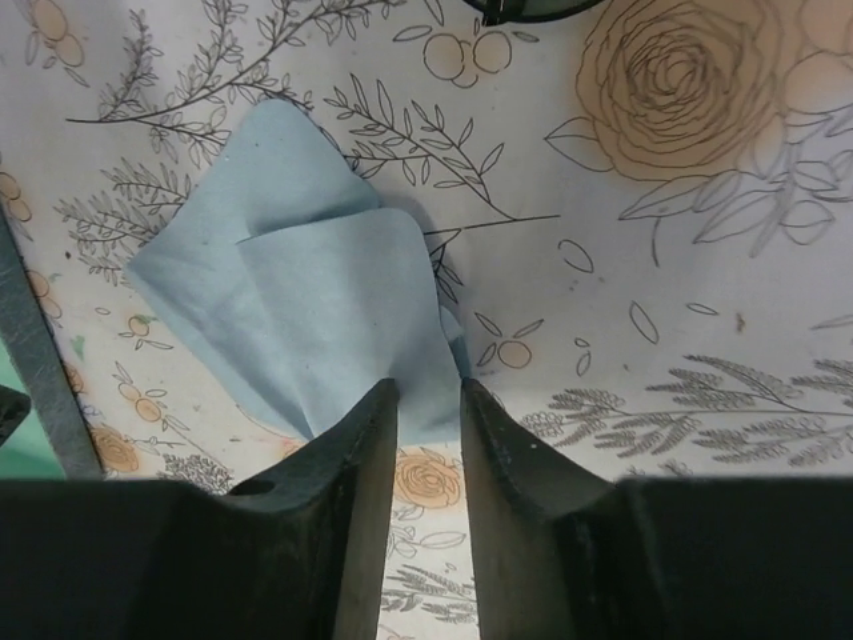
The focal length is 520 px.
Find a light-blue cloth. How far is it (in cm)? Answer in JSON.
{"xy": [295, 286], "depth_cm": 14.6}
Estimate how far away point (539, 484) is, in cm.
7.5
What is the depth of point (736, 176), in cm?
10.9
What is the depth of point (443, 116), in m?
0.119
